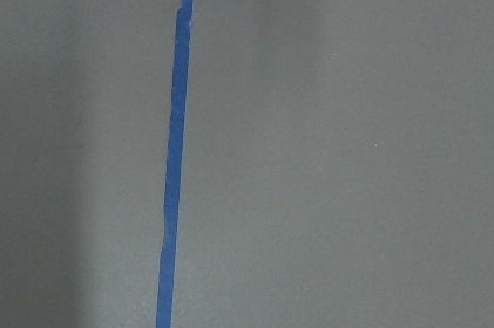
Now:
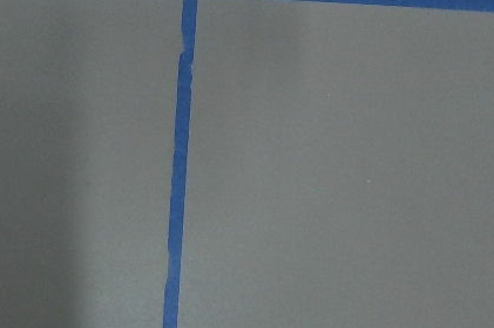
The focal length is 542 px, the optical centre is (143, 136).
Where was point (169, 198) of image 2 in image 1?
[165, 162]
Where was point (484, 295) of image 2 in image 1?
out of view
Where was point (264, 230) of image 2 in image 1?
[264, 196]
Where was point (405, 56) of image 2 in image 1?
[419, 13]
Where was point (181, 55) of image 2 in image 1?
[179, 12]
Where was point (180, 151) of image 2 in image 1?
[176, 113]
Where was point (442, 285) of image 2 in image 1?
[453, 257]
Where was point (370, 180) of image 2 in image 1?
[378, 146]
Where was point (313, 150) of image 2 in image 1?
[318, 113]
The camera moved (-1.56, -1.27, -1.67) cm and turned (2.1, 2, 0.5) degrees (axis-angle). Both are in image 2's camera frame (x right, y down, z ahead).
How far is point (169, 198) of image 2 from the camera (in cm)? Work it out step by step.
Same point in image 1: (165, 162)
Lens distortion: small
Corrected for the turn = (165, 162) rotated by (-2.1, -2, -0.5) degrees = (146, 182)
Disparity in x = 146 - 169 = -23 px
Pixels from centre = 146 - 143 = 3 px
Depth = (focal length · move right - pixels from centre · move ahead) / disparity = (542 · (-1.56) - 3 · (-1.67)) / (-23) = (-845.52 - (-5.01)) / (-23) = -840.51 / (-23) = 36.5 cm
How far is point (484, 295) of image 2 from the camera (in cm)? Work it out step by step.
Same point in image 1: out of view, so can't triangulate
Depth by eye ≈ 37.7 cm
